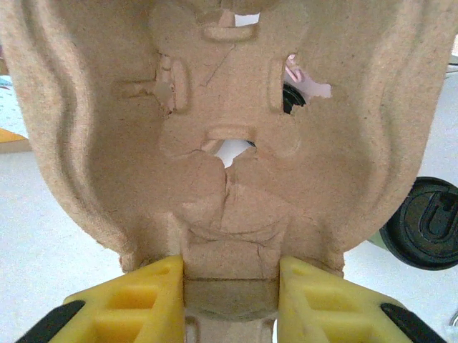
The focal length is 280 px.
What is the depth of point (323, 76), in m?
0.092
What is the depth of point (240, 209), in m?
0.097
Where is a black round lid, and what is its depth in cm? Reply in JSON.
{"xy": [420, 234], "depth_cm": 25.8}
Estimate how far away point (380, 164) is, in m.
0.076
